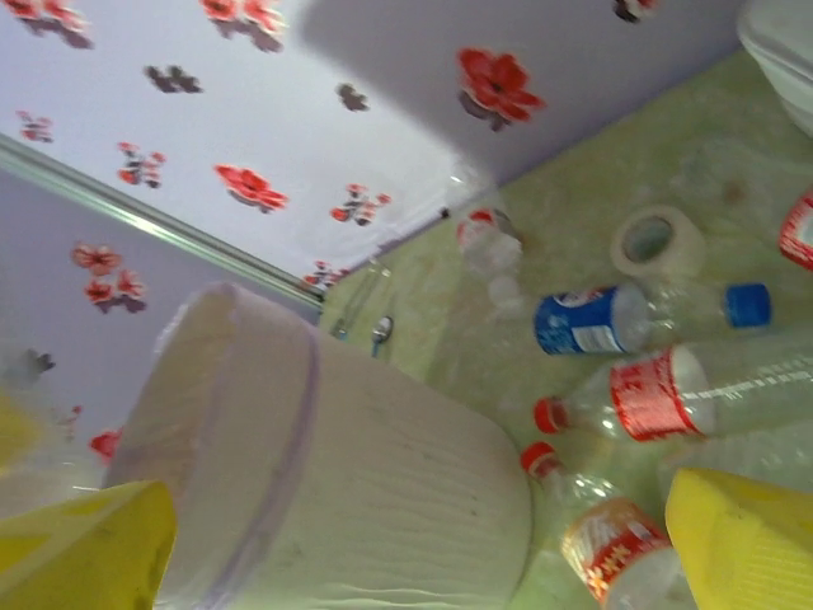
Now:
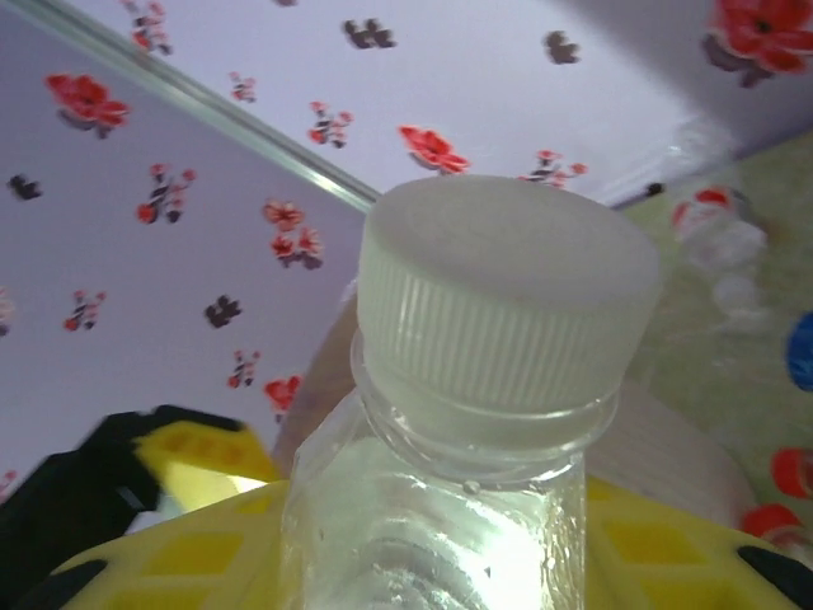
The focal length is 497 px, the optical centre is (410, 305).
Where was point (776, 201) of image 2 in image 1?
[527, 217]
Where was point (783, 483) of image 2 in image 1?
[540, 424]
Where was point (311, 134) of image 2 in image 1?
[122, 174]
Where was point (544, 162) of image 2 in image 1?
[354, 194]
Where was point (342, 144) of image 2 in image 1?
[157, 184]
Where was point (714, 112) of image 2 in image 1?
[478, 150]
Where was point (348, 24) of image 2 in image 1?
[152, 69]
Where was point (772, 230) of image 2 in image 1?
[525, 240]
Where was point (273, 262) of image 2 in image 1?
[89, 308]
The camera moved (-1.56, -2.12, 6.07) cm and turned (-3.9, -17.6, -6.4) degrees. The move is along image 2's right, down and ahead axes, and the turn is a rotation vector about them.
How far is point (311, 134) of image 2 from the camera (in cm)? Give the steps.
Same point in image 1: (122, 174)
Lens distortion: small
Without the rotation = (122, 174) rotated by (3.9, 17.6, 6.4) degrees = (312, 133)
Parallax in x = 312 − 311 = 1 px, too small to triangulate
Depth ≈ 82.7 cm
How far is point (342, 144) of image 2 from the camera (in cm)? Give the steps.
Same point in image 1: (157, 184)
Lens distortion: small
Without the rotation = (157, 184) rotated by (3.9, 17.6, 6.4) degrees = (340, 143)
Parallax in x = 340 − 342 = -2 px, too small to triangulate
Depth ≈ 82.1 cm
